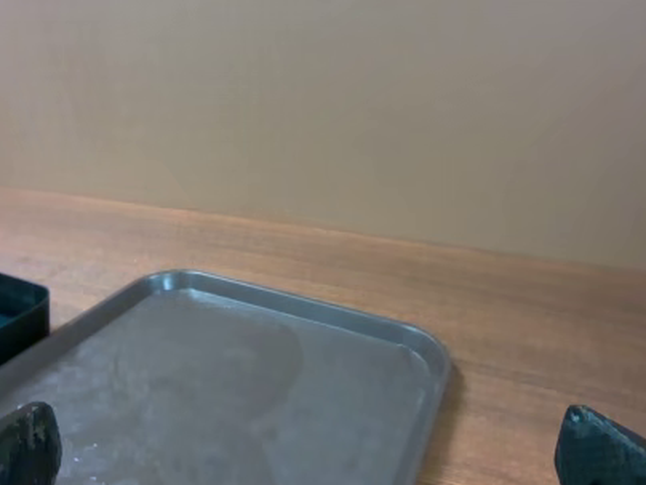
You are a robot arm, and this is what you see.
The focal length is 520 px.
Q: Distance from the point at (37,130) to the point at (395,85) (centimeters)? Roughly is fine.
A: 51
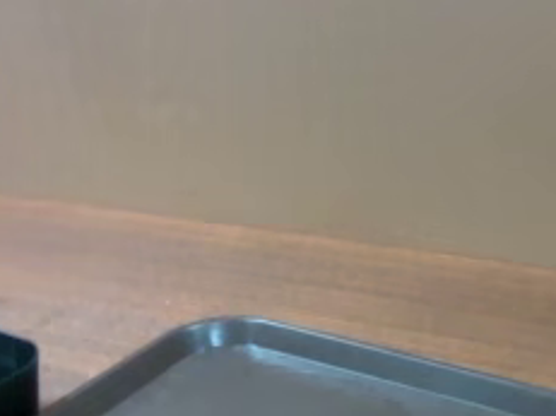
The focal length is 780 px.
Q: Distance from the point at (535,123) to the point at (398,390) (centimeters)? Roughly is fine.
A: 24
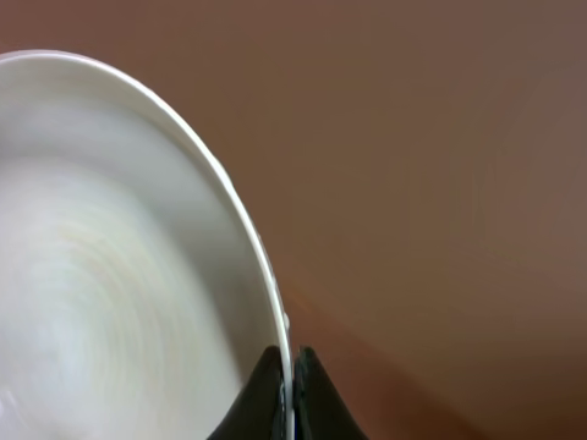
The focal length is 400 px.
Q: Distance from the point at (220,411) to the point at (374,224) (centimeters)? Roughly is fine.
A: 41
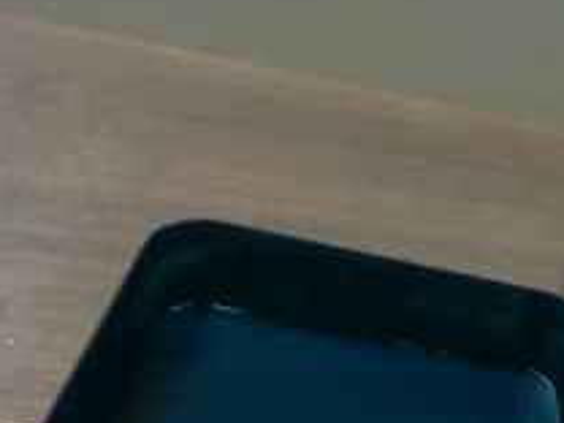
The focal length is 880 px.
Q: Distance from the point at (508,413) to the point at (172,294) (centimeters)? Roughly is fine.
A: 14
